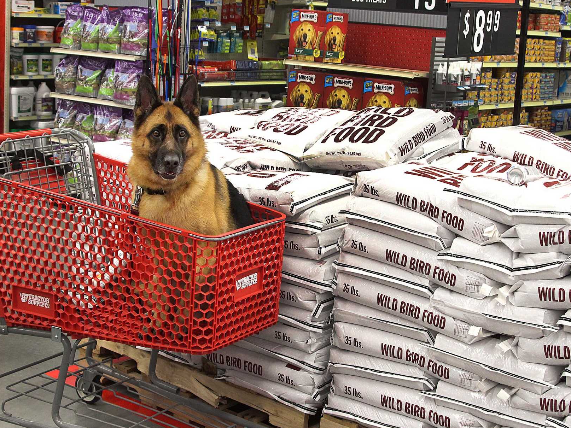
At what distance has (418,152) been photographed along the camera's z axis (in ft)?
10.3

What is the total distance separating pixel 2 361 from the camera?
3.64m

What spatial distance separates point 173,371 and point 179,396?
32 centimetres

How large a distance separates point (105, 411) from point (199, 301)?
1161 millimetres

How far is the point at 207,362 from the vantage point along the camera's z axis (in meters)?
3.04

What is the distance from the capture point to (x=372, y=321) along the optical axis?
2669 mm

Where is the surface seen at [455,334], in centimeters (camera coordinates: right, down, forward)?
(58, 41, 243)

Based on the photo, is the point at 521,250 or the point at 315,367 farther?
the point at 315,367

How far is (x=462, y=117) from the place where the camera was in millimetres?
4340

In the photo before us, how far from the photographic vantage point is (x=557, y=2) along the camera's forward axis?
7.78 meters

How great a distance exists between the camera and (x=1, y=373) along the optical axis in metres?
3.44

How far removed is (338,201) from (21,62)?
6.04 metres

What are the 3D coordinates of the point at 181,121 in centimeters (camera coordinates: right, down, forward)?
(-37, -33, 255)

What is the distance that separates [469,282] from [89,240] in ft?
4.24

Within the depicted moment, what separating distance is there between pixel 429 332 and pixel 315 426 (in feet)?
2.11

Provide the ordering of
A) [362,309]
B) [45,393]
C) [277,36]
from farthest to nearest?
[277,36] > [45,393] > [362,309]

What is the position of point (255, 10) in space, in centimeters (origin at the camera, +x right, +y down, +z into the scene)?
(-31, -205, 728)

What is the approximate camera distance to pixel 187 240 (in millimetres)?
2328

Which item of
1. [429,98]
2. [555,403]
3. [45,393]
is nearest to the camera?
[555,403]

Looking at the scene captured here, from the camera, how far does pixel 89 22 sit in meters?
6.38

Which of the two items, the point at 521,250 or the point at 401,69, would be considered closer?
the point at 521,250

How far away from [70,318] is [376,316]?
1.09m
